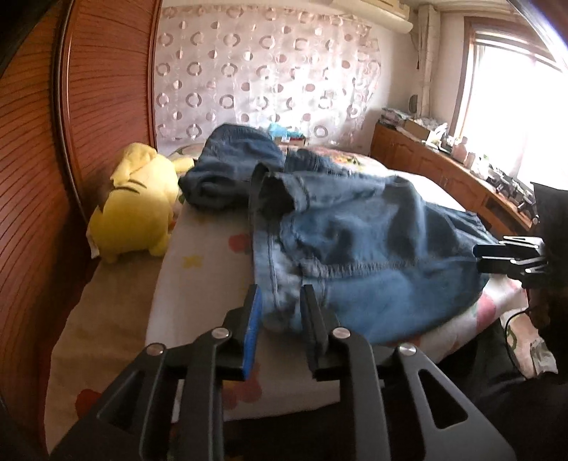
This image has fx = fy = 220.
### Check the photo: how much farther is the spot at pixel (x=337, y=223) than the spot at pixel (x=378, y=340)?
9.4 centimeters

### More than 30 centimeters between the camera and the spot at pixel (x=124, y=162)? (yes/no)
Yes

### what depth is the spot at pixel (x=418, y=88) at
157.0 centimeters

### Which is closest to the camera between the spot at pixel (x=306, y=404) and the spot at pixel (x=362, y=151)?
The spot at pixel (x=306, y=404)

